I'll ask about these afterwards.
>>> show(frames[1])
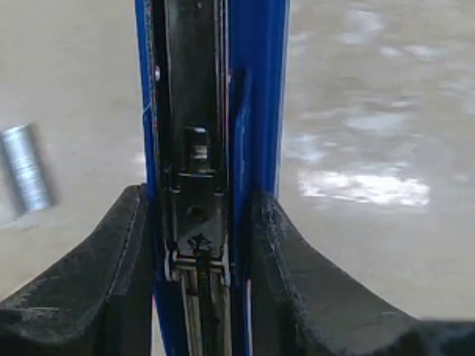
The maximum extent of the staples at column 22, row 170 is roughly 3.6 centimeters.
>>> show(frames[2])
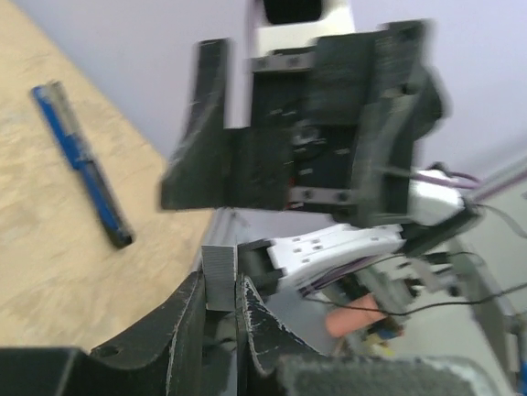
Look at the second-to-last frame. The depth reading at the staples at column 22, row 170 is 25.2 centimeters.
